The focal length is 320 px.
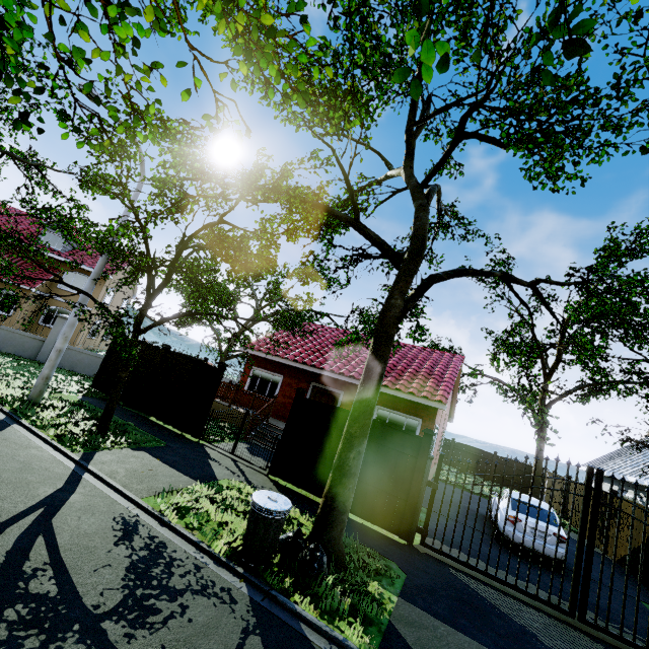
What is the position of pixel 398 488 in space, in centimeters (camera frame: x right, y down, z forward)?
(182, 405, 802)

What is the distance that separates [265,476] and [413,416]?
6.97 meters

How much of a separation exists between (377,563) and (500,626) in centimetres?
211

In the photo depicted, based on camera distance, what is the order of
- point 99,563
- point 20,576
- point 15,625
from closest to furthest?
1. point 15,625
2. point 20,576
3. point 99,563

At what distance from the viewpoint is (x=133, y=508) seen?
5613 mm

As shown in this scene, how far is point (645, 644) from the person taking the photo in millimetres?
6324

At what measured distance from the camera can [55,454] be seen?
6.70 m

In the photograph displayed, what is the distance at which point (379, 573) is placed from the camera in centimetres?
589

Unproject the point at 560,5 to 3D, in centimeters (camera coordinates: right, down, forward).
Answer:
(132, -179, 182)

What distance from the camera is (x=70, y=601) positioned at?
3.36 meters

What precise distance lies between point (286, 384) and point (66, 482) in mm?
10940

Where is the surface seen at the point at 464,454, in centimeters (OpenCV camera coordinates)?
(1194, 1107, 2758)

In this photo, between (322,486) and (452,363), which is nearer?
(322,486)

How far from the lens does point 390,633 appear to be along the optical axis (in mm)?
4449

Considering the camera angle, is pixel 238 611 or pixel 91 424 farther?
pixel 91 424

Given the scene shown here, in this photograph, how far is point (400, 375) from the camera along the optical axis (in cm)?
1505

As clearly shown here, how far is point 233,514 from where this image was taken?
6121mm

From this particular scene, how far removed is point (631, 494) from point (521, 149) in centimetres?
1852

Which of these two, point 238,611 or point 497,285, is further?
point 497,285

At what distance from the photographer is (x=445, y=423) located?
20234 millimetres

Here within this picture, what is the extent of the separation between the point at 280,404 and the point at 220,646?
1279cm

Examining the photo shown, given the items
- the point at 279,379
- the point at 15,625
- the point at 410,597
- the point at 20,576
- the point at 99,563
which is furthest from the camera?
the point at 279,379

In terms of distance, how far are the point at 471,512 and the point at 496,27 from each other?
48.9ft
